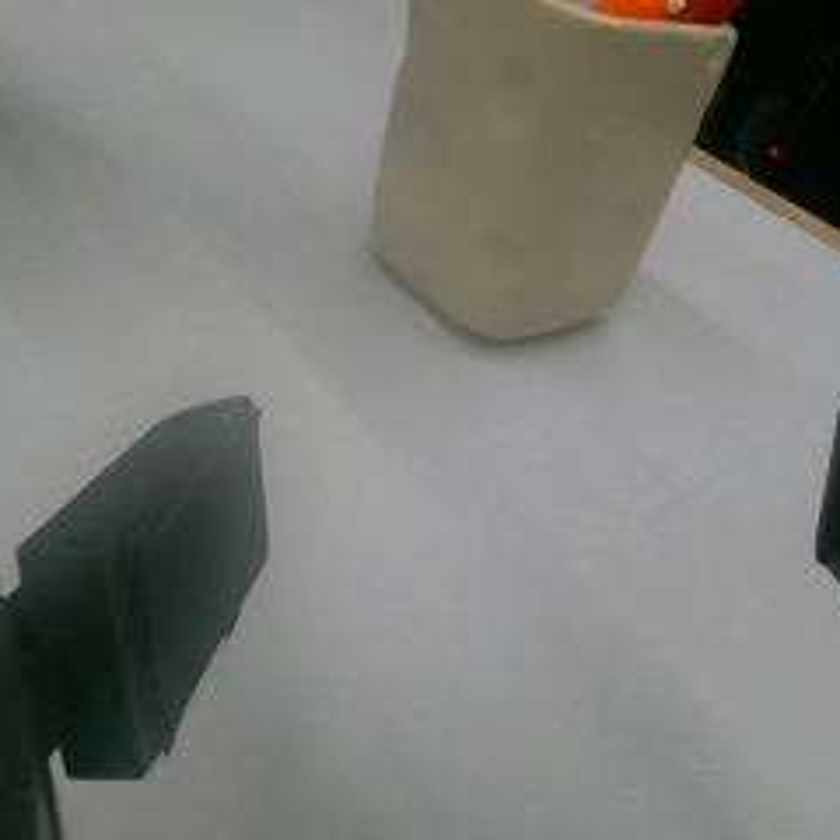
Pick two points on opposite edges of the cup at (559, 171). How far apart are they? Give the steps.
Physical size ≈ 10.0 cm
Endpoints: (379, 171), (680, 171)
Size in pixels = 680 - 379 = 301 px
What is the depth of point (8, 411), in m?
0.186
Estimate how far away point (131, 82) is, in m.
0.351
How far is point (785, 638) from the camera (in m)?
0.197
